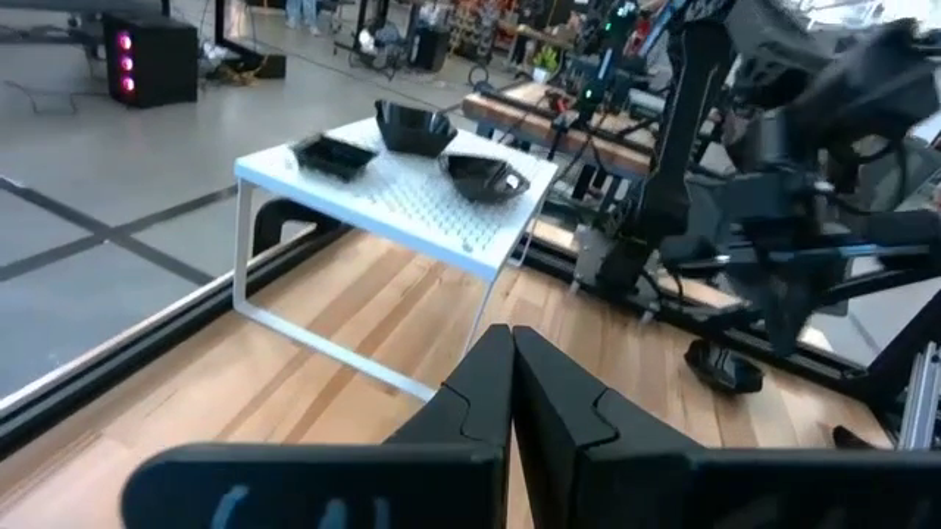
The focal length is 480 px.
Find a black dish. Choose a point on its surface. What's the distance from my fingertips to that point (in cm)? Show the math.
Where the fingertips would meet: at (517, 351), depth ~ 11.0 cm
Black dish: at (416, 130), depth ~ 48.0 cm
Forward = object depth - fingertip depth = 48.0 - 11.0 = 37.0 cm
Right of the fingertips ~ -6.7 cm
Down from the fingertips ~ -15.9 cm
Distance = sqrt(forward**2 + right**2 + down**2) = sqrt(37.0**2 + (-6.7)**2 + (-15.9)**2) = 40.8 cm
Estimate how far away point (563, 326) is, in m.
0.59
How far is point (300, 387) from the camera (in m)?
0.40
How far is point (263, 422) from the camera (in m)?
0.37
